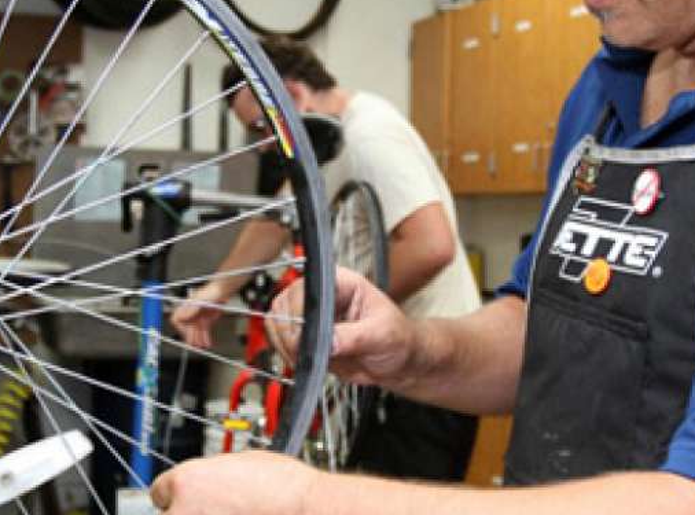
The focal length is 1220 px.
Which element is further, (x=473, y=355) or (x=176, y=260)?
(x=176, y=260)

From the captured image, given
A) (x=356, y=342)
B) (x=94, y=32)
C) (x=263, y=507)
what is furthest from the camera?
(x=94, y=32)

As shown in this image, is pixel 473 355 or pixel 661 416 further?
pixel 473 355

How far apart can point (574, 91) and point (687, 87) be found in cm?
21

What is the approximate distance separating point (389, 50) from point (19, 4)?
5.73 ft

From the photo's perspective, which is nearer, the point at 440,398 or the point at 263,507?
the point at 263,507

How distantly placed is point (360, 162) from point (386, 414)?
0.57 m

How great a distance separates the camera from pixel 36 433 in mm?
4305

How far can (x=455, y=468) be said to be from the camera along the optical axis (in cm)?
283

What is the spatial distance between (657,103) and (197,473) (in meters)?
0.53

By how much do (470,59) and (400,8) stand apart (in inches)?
30.1

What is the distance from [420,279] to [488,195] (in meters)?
2.79

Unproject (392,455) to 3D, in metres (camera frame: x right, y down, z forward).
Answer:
(0.10, 0.45, 2.79)

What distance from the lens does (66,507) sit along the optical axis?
15.0ft

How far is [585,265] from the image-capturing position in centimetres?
100

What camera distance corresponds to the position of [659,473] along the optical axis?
76 cm

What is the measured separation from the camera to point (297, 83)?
2968mm

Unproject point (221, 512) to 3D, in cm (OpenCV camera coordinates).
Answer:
(-8, 16, 78)

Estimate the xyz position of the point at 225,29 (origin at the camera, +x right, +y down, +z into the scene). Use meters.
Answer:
(-0.10, -0.18, 0.95)

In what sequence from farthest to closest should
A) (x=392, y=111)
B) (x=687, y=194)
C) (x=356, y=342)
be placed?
1. (x=392, y=111)
2. (x=356, y=342)
3. (x=687, y=194)

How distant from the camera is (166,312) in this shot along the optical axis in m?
3.40

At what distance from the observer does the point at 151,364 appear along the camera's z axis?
236 cm

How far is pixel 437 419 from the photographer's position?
9.06 feet
